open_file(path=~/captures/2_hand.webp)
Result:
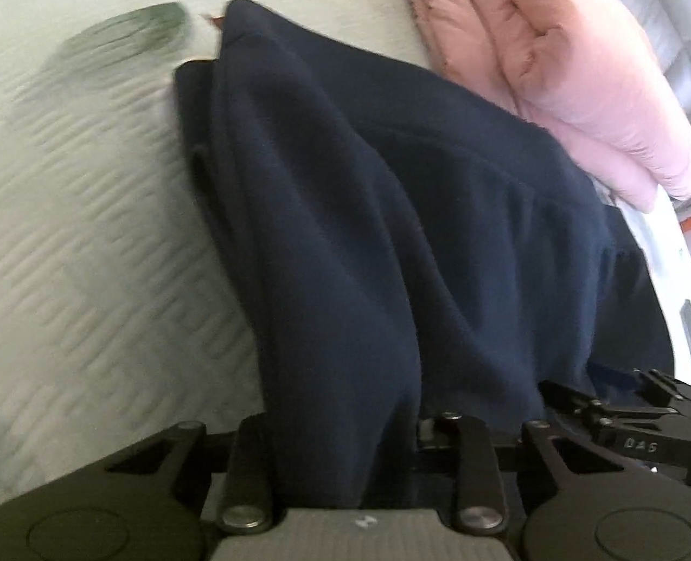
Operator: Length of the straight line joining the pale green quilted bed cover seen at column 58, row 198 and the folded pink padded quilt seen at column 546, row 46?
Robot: ~38.1 centimetres.
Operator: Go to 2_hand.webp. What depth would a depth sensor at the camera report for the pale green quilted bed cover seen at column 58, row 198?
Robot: ~14.1 centimetres.
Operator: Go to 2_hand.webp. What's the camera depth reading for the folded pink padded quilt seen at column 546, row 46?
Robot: ~28.4 centimetres.
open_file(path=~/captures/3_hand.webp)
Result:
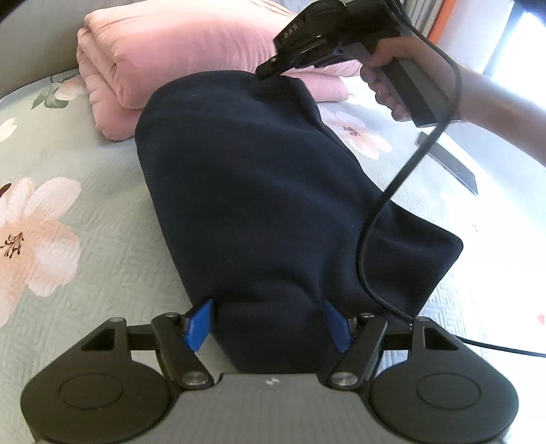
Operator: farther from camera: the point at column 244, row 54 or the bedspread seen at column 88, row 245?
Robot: The point at column 244, row 54.
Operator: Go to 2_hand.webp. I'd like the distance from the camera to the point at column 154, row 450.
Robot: ~7.7 centimetres.
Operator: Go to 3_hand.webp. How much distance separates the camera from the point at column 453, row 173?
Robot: ~51.1 centimetres.
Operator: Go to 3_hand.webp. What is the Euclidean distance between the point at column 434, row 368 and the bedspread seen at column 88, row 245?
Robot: ~26.3 centimetres.
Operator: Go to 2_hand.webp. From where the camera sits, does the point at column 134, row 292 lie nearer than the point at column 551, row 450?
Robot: No.
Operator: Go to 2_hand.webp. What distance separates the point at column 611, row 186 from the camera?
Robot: ~54.0 centimetres.
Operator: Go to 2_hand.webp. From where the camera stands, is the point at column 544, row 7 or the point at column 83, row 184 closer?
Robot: The point at column 83, row 184.
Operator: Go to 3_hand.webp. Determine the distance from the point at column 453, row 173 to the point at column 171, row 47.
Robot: ~66.1 centimetres.
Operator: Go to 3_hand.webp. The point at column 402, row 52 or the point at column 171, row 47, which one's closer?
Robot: The point at column 402, row 52.
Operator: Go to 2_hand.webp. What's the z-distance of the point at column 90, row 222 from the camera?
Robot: ~14.6 centimetres.
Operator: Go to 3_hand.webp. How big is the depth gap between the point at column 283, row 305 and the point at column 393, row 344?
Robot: ~5.0 centimetres.
